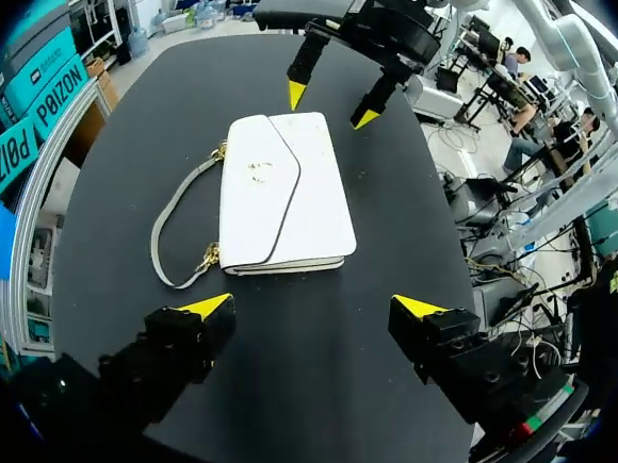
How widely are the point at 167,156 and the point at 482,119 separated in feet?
11.11

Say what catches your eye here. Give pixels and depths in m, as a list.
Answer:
- strap [156,238]: 0.243 m

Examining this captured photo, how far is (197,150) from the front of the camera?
0.30m

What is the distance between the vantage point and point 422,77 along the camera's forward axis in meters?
1.43

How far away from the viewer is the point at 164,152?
0.957 feet

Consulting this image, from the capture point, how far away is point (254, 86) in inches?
14.52

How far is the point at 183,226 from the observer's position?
0.26 m

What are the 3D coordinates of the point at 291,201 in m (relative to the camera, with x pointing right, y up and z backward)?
(-0.018, 0.030, -0.225)

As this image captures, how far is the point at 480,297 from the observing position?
74.4cm

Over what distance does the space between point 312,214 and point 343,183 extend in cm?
10.9

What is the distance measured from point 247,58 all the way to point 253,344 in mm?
588

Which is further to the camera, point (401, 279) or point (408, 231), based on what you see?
point (408, 231)

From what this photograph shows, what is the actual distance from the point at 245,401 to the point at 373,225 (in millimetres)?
272

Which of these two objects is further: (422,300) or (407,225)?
(407,225)

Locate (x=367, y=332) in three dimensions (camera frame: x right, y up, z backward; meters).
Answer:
(0.067, -0.119, -0.238)

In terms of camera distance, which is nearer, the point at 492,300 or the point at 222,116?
the point at 222,116

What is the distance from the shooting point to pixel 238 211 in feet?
0.71

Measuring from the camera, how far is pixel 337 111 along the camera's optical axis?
36.4cm
